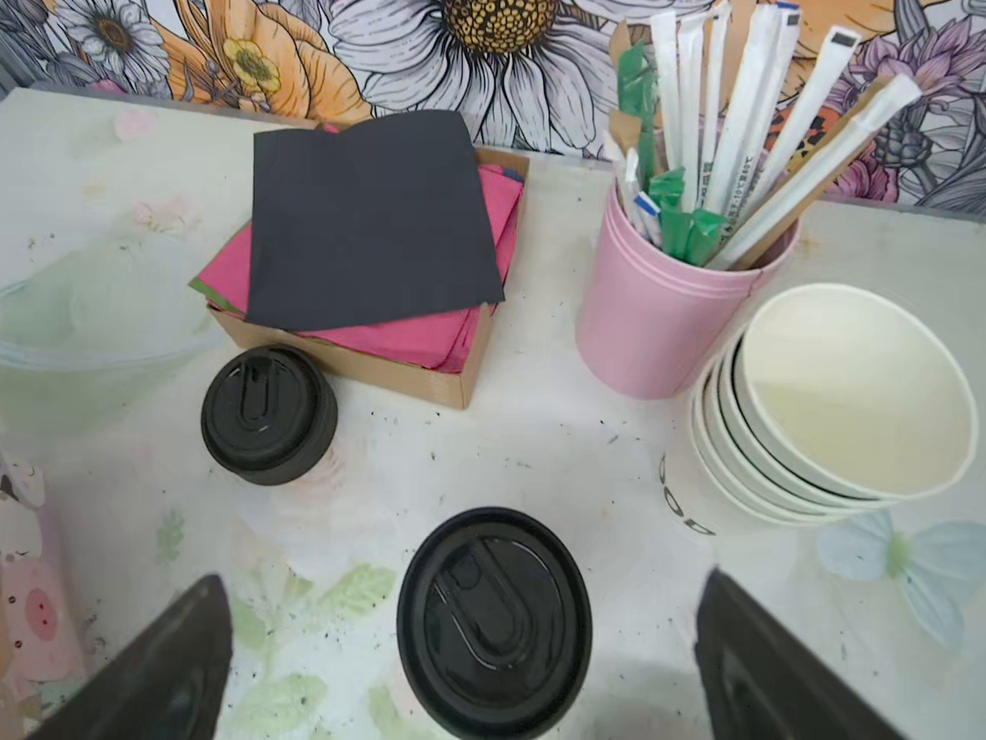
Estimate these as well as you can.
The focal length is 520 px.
left or right of the gripper, the pink napkins located at (401, 336)?
From what I can see, left.

What's the forward offset of the pink napkins located at (401, 336) from the fingertips along the tool axis? Answer in cm.
27.2 cm along the approach axis.

What's the fingertip-to-target distance if the target is the cardboard box located at (440, 380)? Answer in cm.
roughly 26.9 cm

